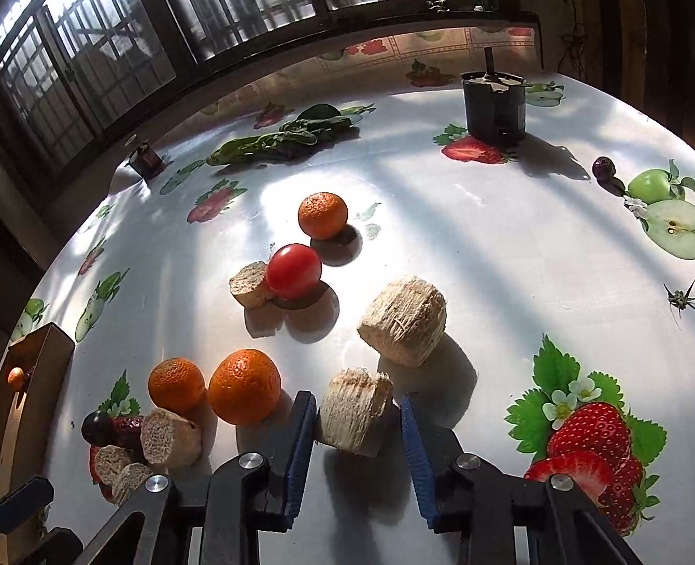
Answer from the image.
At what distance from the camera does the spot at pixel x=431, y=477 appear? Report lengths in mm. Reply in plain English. I'd say 67 mm.
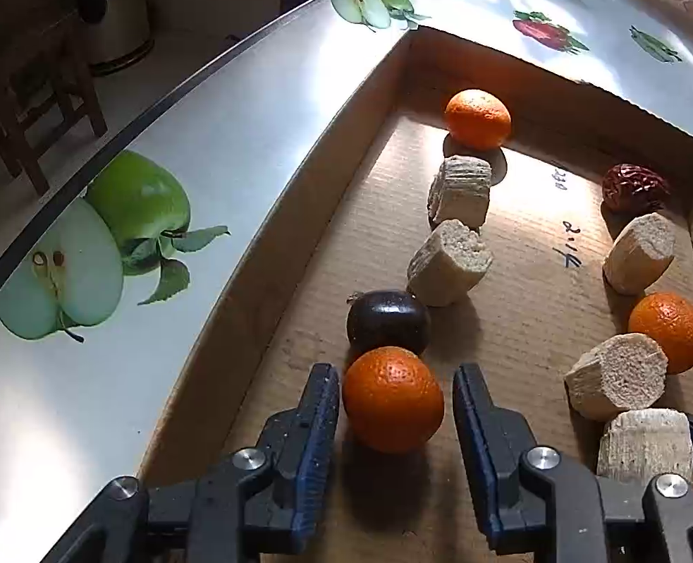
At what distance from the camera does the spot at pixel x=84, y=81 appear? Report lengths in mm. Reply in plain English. I'd say 1120 mm.
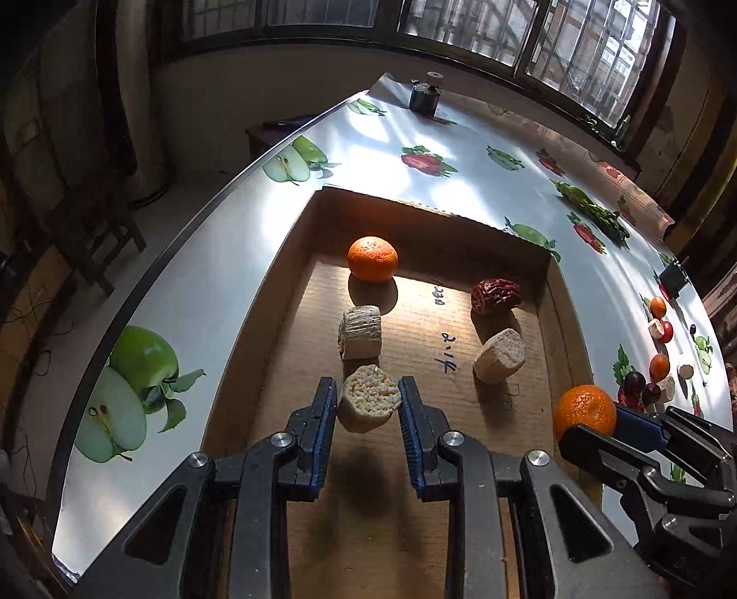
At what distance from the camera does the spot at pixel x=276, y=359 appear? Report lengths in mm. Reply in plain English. I'd say 155 mm.
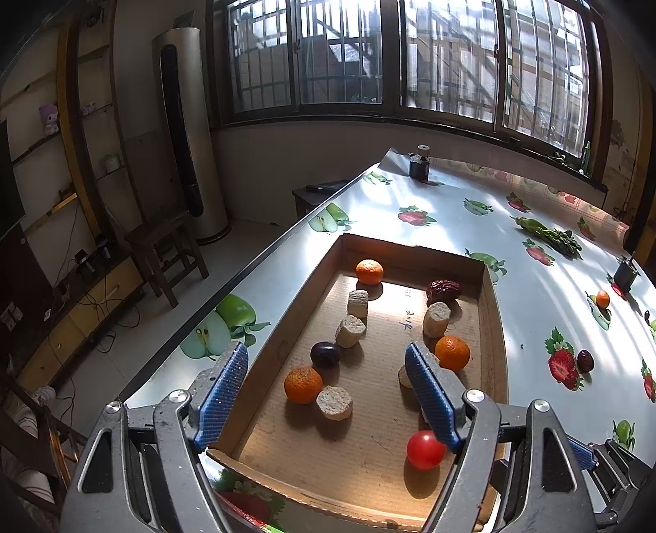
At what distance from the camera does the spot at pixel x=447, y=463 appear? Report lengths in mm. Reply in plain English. I'd say 143 mm.
